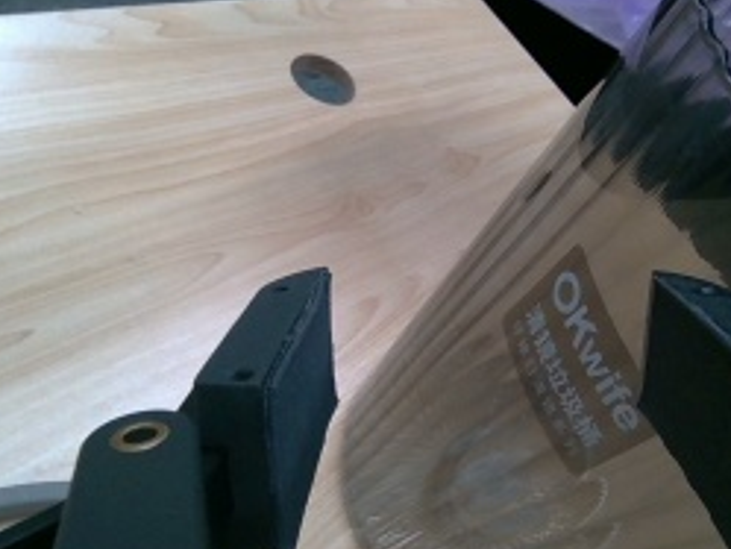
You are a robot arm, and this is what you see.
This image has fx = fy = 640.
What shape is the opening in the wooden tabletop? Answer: The opening in the tabletop is round.
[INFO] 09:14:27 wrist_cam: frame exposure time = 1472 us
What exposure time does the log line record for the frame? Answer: 1472 us
Compare the depth of the spot at pixel (641, 312) and the spot at pixel (521, 13); which is closer to the camera? Return JSON. Answer: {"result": "spot at pixel (641, 312)"}
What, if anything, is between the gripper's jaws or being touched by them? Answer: A see-through brownish container with a printed label is between the open jaws, though it isn't clear whether they are touching it.
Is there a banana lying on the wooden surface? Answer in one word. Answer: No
For this image, determine the depth of the bin at (573, 374). Answer in centimeters. Return JSON. Answer: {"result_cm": 15.9}
